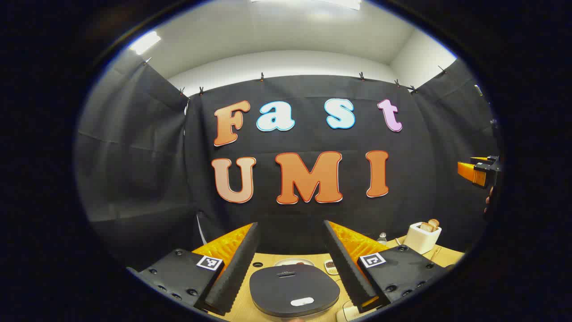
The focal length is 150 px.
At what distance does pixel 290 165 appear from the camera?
66.8 cm

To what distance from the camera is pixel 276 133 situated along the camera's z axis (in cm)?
72.2

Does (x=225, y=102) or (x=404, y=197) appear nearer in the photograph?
(x=404, y=197)

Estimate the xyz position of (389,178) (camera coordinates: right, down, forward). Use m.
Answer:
(0.550, 0.094, 0.605)

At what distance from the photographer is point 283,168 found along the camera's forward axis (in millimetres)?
667

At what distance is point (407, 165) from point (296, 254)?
0.85 metres

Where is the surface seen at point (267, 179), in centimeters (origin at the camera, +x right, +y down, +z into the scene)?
(-9.0, 9.6, 70.2)

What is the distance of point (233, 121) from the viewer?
75.7 cm

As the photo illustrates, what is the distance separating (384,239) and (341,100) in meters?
0.84

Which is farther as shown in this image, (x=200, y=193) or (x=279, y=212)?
(x=200, y=193)

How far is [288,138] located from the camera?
0.71 meters

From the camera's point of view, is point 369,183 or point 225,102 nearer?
point 369,183

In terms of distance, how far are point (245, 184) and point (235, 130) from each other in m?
0.35

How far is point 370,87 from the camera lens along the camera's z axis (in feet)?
2.23

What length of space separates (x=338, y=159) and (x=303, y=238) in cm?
48.9

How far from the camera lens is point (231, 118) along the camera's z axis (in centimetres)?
75.8

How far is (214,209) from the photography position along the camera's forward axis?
77.5 cm

